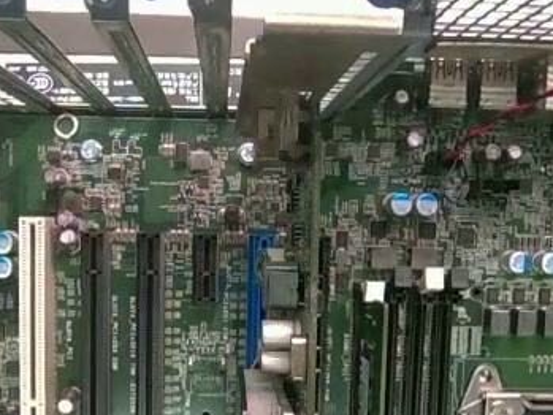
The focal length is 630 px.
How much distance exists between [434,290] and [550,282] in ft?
0.157

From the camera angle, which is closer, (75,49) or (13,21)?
(13,21)

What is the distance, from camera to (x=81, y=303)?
0.227 m

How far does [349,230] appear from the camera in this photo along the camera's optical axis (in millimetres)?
238

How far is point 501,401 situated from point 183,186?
5.74 inches

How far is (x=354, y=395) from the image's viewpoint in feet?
0.768

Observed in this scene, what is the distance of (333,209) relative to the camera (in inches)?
9.34

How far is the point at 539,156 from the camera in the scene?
24.4cm

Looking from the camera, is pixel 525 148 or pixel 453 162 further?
pixel 525 148

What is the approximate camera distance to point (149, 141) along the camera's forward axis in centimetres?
23.3

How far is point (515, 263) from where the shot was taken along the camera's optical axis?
234 millimetres

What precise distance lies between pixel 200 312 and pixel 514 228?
0.123 metres

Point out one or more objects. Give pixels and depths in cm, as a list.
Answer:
- motherboard [211, 265]: 22.6 cm

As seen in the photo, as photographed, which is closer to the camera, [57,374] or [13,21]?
[13,21]

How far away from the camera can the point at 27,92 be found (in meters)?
0.197

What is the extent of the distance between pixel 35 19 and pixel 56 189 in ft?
0.356

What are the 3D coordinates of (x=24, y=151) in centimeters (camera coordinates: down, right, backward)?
(-2.1, -9.3, -22.8)

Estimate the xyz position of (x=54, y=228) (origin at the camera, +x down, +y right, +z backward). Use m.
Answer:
(0.008, -0.082, -0.225)
